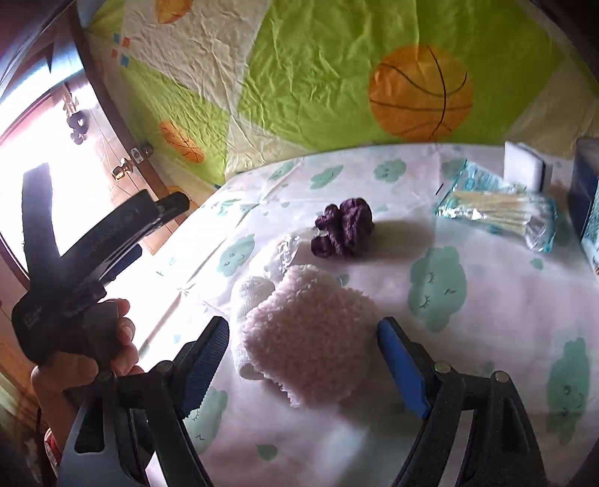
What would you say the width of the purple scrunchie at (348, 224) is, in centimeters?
around 5 cm
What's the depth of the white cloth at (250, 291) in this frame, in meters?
around 0.16 m
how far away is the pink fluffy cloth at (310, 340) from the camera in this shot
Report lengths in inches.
around 4 in
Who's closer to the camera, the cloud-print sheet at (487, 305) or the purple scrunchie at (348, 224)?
the cloud-print sheet
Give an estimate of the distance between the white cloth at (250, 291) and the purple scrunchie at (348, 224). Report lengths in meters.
around 0.09 m
